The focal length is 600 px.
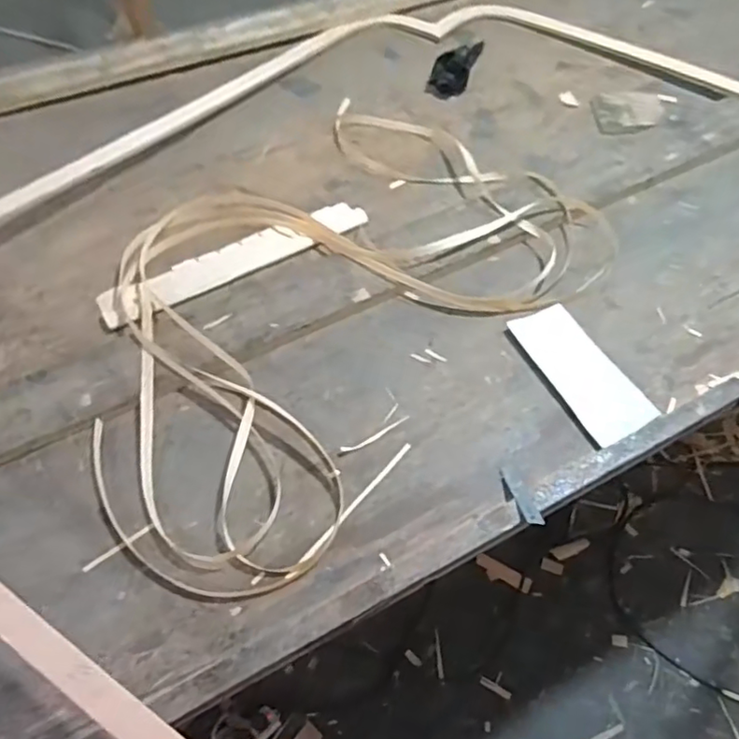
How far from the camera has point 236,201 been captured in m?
1.105

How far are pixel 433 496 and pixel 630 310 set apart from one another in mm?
435

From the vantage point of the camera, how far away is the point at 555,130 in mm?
1194

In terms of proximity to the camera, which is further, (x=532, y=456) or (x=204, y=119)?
(x=204, y=119)

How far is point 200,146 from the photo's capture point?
118.5 centimetres

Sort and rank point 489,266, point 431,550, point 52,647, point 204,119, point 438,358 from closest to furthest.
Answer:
point 52,647 < point 431,550 < point 438,358 < point 489,266 < point 204,119

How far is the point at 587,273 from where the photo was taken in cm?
95.3

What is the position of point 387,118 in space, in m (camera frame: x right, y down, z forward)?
(0.046, -0.451, 1.249)

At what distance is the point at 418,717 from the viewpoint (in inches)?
51.18

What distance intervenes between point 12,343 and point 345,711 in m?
1.010

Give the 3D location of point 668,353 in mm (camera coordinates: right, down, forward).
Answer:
(433, -20, 842)

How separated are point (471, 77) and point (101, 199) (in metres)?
0.733

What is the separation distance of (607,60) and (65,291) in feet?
3.671

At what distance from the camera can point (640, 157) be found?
1102mm

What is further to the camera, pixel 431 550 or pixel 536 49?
pixel 536 49

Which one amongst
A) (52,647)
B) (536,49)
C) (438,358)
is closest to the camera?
(52,647)

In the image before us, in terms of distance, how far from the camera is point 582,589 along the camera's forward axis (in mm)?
1507

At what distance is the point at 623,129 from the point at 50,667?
1209mm

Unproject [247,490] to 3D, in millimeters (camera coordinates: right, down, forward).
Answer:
(-147, 157, 759)

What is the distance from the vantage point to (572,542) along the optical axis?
1.526m

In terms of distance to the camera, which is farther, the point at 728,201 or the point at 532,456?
the point at 728,201

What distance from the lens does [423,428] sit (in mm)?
787

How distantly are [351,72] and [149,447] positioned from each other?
898 millimetres
